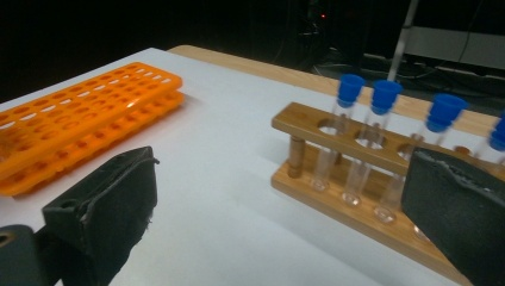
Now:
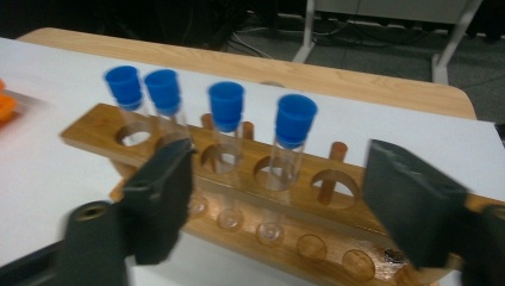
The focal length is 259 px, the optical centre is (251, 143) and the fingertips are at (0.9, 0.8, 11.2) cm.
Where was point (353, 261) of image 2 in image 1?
out of view
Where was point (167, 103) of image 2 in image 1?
[386, 104]
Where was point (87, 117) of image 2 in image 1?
[288, 110]
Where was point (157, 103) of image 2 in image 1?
[378, 103]
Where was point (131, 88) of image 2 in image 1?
[356, 90]
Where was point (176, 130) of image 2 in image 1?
[367, 129]
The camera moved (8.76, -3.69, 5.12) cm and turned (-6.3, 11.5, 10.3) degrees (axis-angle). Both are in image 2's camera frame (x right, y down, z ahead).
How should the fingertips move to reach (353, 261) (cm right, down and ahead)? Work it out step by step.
Same point in image 1: out of view, so can't triangulate
Depth by eye ≈ 16.6 cm
Right of the camera = (x - centre x) × depth / focal length = (353 - 251) × 16.6 / 259 = 6.5 cm
Down from the camera = (y - centre y) × depth / focal length = (261 - 143) × 16.6 / 259 = 7.6 cm
Offset = (right, down, depth) - fingertips = (6.5, 7.6, 16.6) - (0.9, 0.8, 11.2) = (5.6, 6.8, 5.4) cm
Would closing now pinch that exact spot? no
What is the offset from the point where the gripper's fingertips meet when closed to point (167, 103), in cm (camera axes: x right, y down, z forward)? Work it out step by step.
Same point in image 1: (386, 104)
Lens distortion: small
With the camera's turn undone = (386, 104) rotated by (6.3, -11.5, -10.3) degrees = (317, 60)
Parallax in x = 317 - 167 = 150 px
Pixels from centre = 317 - 251 = 66 px
Depth = (focal length × move right - pixels from centre × move ahead) / parallax = (259 × 8.76 - 66 × 5.12) / 150 = (2268.84 - 337.92) / 150 = 1930.92 / 150 = 12.9 cm
Right of the camera = (x - centre x) × depth / focal length = (167 - 251) × 12.9 / 259 = -4.2 cm
Down from the camera = (y - centre y) × depth / focal length = (103 - 143) × 12.9 / 259 = -2.0 cm
Offset = (right, down, depth) - fingertips = (-4.2, -2.0, 12.9) - (0.9, 0.8, 11.2) = (-5.1, -2.8, 1.7) cm
Would closing now pinch that exact spot? no
